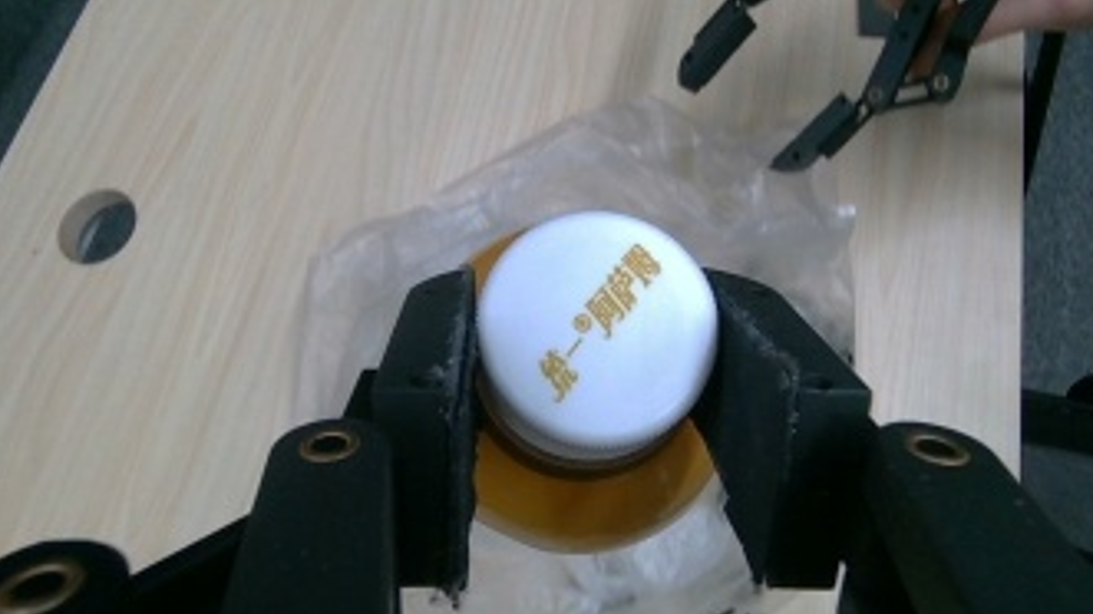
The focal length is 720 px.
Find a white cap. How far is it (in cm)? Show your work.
Location: (596, 308)
Endpoints: (480, 338), (714, 338)
Apparent span = 714 - 480 = 234 px
Real span: about 3.0 cm
Distance = focal length * real span / apparent span = 720 * 3.0 / 234 = 9.2 cm
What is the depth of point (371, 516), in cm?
6.0
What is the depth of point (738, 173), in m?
0.362
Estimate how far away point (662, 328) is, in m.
0.090
